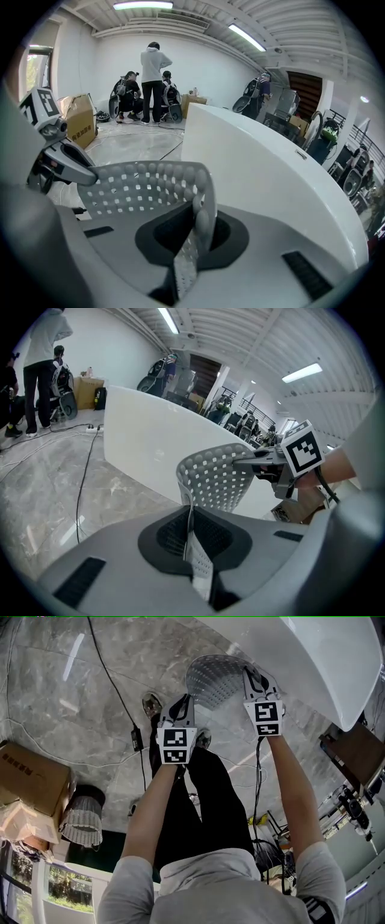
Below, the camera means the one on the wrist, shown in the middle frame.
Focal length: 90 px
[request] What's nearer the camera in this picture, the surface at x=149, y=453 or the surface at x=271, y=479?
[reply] the surface at x=271, y=479
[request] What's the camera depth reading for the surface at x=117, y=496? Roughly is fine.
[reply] 449 millimeters
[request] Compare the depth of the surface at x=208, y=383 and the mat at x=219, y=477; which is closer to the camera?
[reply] the mat at x=219, y=477
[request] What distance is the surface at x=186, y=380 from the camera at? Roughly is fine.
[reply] 2702 millimeters
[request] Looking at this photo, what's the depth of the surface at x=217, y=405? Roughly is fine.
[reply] 1993 millimeters
